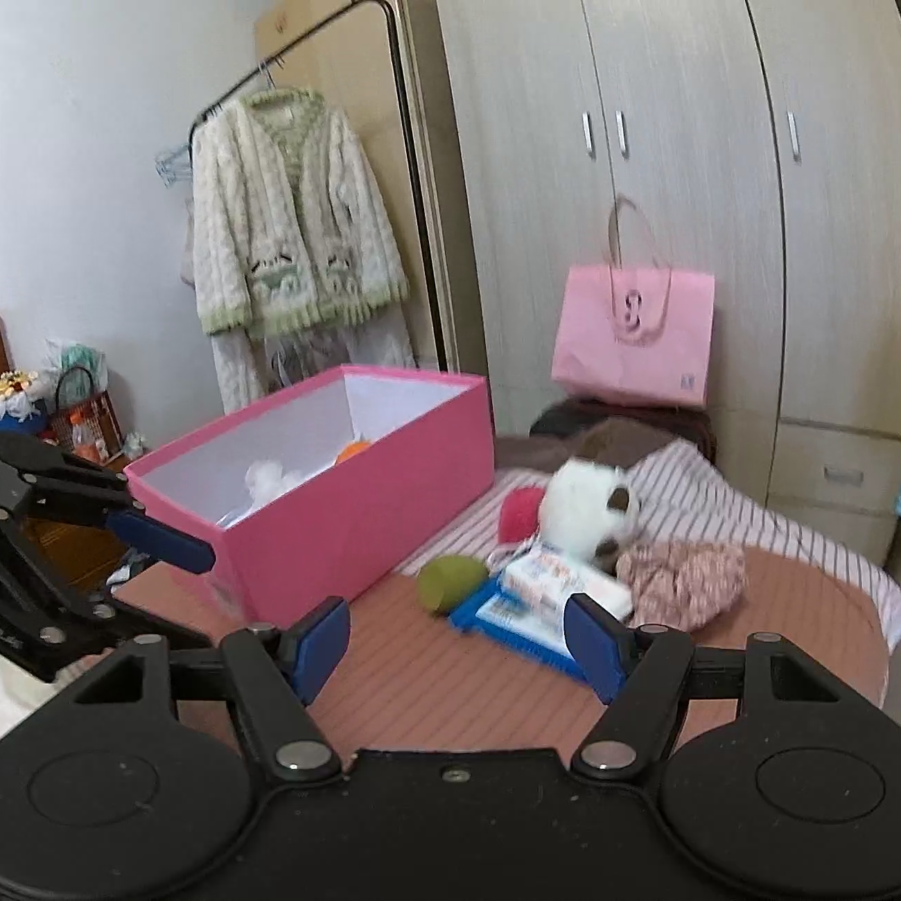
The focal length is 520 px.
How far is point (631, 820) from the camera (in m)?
0.046
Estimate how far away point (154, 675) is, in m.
0.069
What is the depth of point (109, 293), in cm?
127.9
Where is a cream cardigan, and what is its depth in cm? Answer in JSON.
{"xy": [295, 248], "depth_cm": 109.5}
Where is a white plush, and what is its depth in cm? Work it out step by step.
Location: (580, 518)
Opposite edges: (543, 500), (635, 524)
Span in the image = √((635 - 543)² + (524 - 500)²) = 95 px
True span ≈ 6.8 cm
Distance from the camera = focal length · true span / span in the image = 520 · 6.8 / 95 = 37.2 cm
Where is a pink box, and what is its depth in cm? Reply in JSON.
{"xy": [342, 530], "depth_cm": 35.9}
